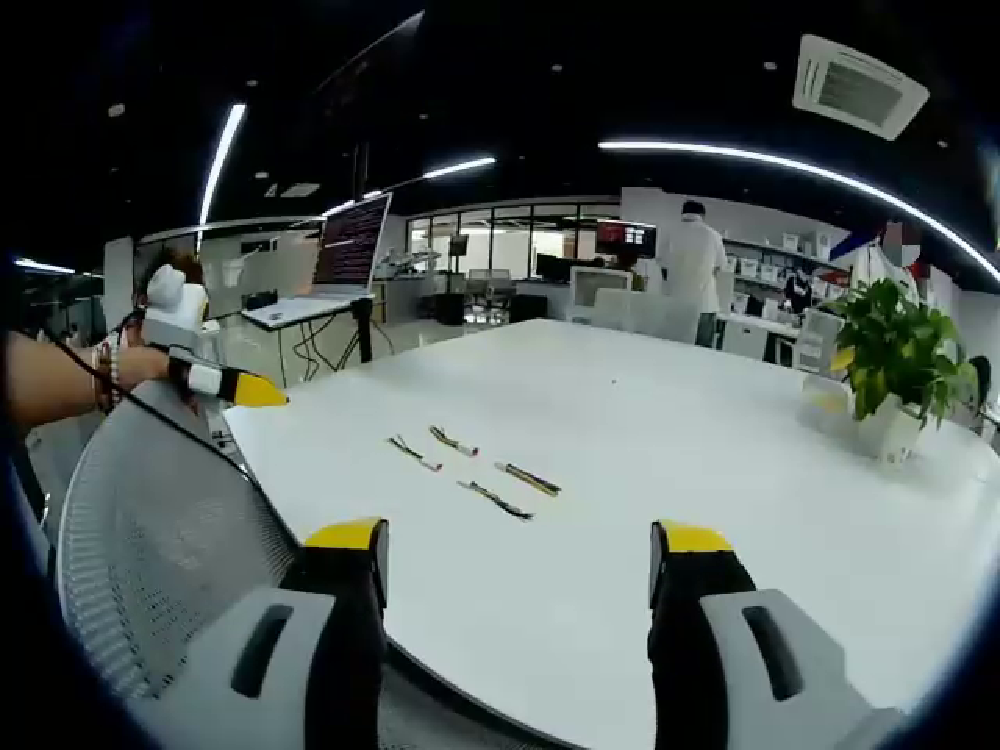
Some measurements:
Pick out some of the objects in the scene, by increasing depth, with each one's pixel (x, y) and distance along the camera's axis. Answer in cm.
1. small white desk: [521, 474], 35.7 cm
2. small white desk: [286, 311], 59.7 cm
3. computer monitor: [349, 239], 71.7 cm
4. office chair: [663, 316], 117.9 cm
5. small white desk: [788, 332], 218.9 cm
6. office chair: [585, 282], 235.0 cm
7. computer monitor: [611, 236], 336.7 cm
8. computer monitor: [555, 269], 464.8 cm
9. computer monitor: [458, 244], 497.6 cm
10. office chair: [500, 289], 555.7 cm
11. office chair: [477, 282], 567.6 cm

